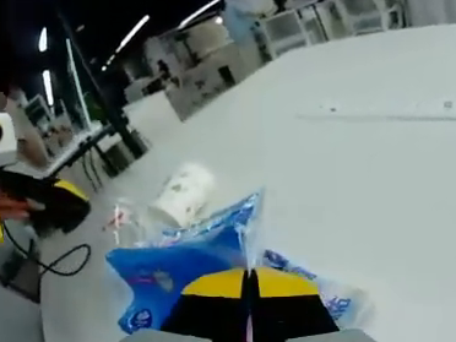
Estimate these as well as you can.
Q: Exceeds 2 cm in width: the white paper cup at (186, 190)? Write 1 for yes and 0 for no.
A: 1
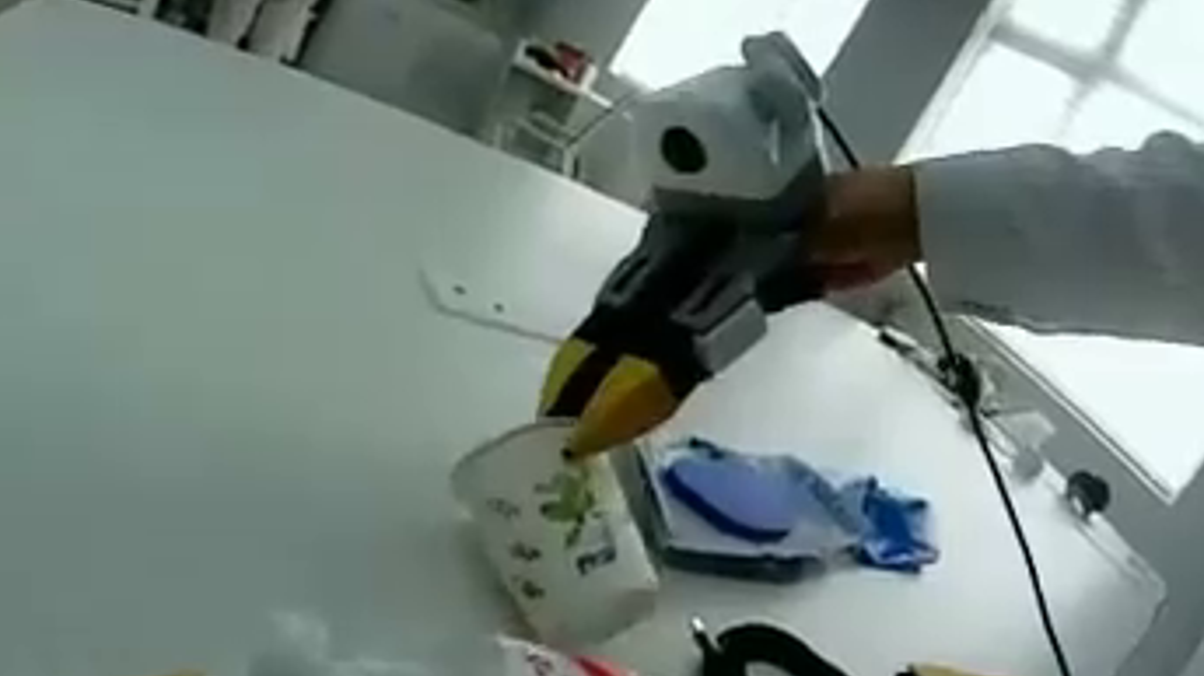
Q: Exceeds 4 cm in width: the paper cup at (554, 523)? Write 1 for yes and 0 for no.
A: 1
